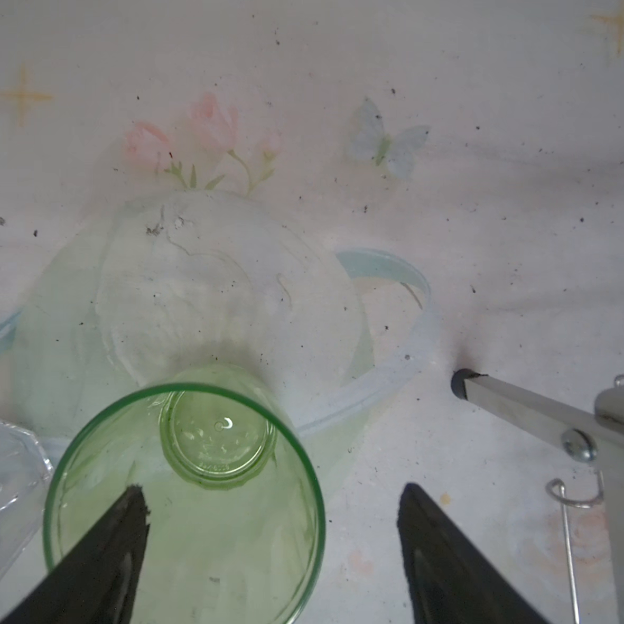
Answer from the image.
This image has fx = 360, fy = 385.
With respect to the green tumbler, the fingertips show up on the right side of the frame.
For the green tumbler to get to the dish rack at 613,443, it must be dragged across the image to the right.
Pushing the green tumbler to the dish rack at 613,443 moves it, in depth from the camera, closer
